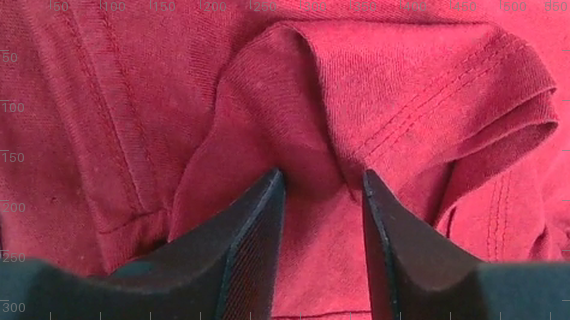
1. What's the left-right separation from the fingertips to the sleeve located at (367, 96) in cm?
right by 1.4 cm
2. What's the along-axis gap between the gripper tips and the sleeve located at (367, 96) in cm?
1.0 cm
